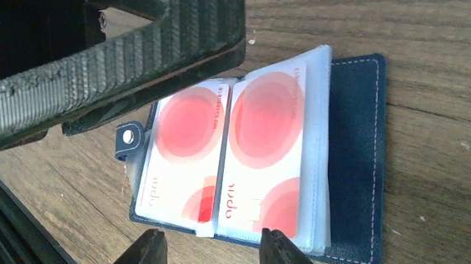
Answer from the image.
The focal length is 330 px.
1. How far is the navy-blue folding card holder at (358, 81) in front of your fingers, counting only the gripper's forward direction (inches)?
3.5
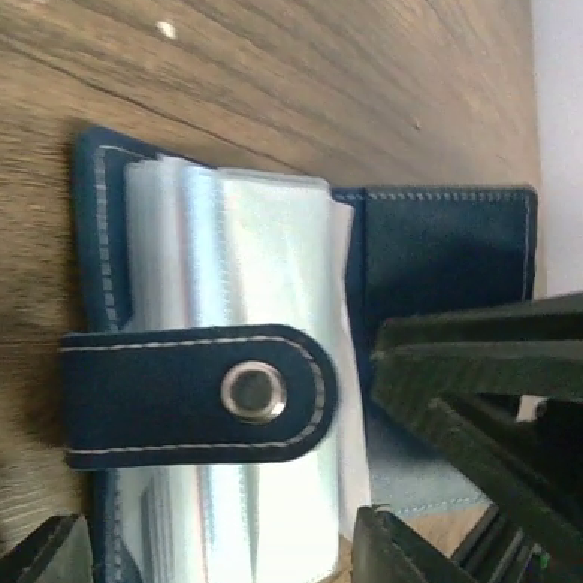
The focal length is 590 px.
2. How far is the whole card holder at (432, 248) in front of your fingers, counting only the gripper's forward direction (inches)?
3.9
